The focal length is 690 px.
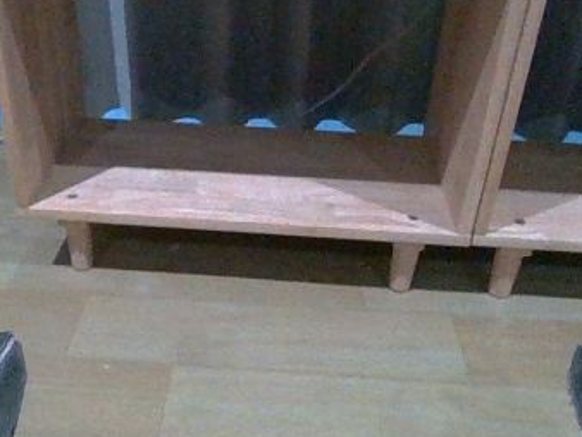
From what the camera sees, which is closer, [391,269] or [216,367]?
[216,367]

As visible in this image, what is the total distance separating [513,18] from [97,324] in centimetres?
61.2

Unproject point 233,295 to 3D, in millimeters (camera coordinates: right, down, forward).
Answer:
(-81, 107, 954)

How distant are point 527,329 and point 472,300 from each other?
8.2 centimetres

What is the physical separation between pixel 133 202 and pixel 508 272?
51.4 centimetres

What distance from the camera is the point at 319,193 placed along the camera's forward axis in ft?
3.118

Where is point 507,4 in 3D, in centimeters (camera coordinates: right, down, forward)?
(22.3, -22.2, 73.1)

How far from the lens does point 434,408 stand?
31.74 inches

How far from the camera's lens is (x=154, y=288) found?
3.116ft

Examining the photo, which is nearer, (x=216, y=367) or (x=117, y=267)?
(x=216, y=367)

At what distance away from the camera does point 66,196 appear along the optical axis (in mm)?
903

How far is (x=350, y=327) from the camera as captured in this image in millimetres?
914

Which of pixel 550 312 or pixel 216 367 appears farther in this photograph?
pixel 550 312

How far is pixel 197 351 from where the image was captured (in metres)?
0.853

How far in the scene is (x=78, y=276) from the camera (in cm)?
95.4

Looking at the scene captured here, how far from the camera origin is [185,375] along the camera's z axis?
2.679ft

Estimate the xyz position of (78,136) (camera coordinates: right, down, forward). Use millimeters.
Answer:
(-324, -125, 1024)

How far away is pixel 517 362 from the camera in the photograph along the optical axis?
88.0cm

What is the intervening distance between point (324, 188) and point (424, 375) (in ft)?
0.926

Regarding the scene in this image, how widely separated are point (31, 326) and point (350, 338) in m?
0.412

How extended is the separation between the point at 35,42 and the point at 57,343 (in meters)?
0.386
